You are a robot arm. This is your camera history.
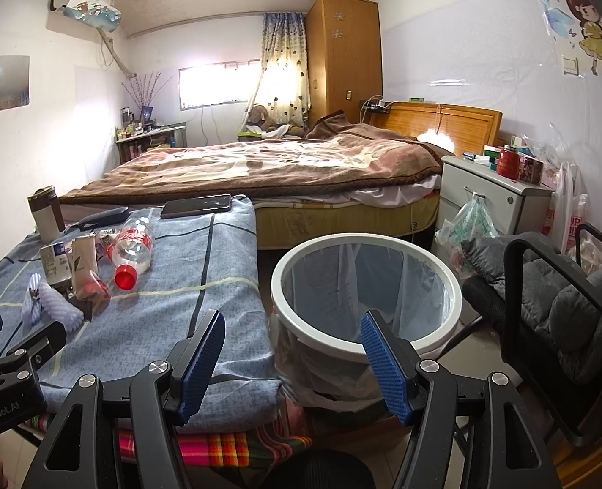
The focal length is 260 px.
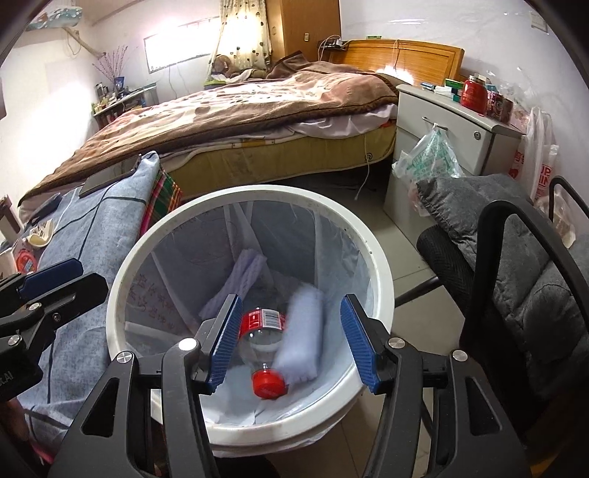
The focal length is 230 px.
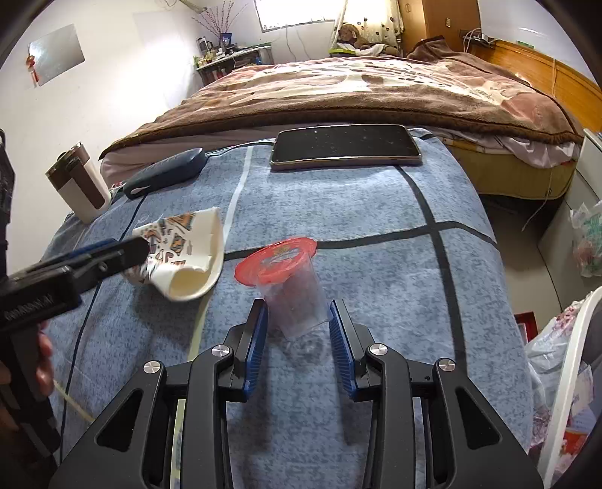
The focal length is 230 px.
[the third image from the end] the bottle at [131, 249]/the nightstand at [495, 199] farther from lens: The nightstand
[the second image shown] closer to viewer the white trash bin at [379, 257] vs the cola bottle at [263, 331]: The white trash bin
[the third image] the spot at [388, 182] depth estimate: 0.173 meters
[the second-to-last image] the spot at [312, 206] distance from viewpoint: 0.224 meters
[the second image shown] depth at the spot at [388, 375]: 0.063 meters
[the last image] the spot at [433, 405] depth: 0.053 meters
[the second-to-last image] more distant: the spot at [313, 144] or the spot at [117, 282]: The spot at [313, 144]
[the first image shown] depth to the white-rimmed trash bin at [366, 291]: 0.432 meters
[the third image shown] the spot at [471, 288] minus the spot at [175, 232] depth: -0.062 meters
